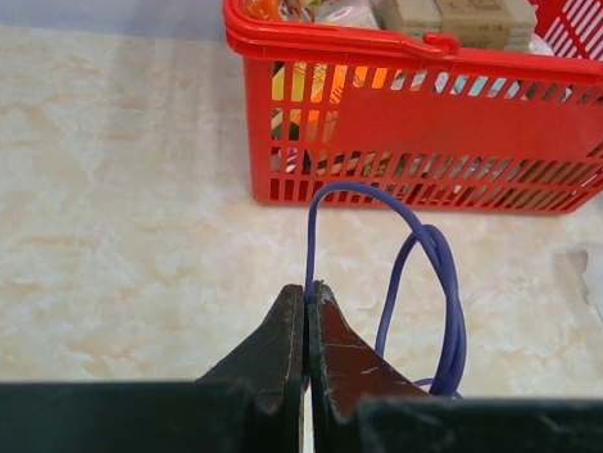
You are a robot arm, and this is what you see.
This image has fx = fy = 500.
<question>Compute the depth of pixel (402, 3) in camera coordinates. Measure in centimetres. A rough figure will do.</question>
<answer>53 cm</answer>
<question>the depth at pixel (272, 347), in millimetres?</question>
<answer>96 mm</answer>
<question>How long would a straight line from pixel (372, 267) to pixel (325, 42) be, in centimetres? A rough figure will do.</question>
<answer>25 cm</answer>
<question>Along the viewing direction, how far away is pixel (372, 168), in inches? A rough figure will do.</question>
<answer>19 in</answer>
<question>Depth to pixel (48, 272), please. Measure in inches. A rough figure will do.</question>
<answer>18 in</answer>
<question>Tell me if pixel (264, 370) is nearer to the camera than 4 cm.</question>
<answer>no</answer>
